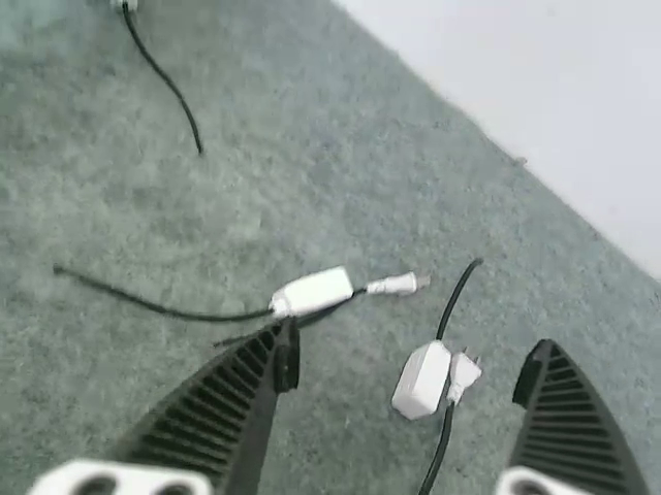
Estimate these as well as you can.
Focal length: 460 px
I'd like the distance from the camera to the loose two-prong plug near (463, 371). I need it in cm.
=> It's about 37 centimetres away.
From the camera's point of view, how much farther is point (501, 228) than point (396, 378)? I need it in cm.
=> Point (501, 228) is farther by 14 centimetres.
how far past point (87, 301) is point (479, 241), depth-wise
I need it in cm.
=> It's 20 centimetres deeper.
What is the depth value of point (389, 326)? I need it in cm.
=> Point (389, 326) sits about 36 centimetres away.
Give an estimate of the distance between the loose two-prong plug near (463, 371) and point (479, 241). I need it in cm.
=> Roughly 14 centimetres.
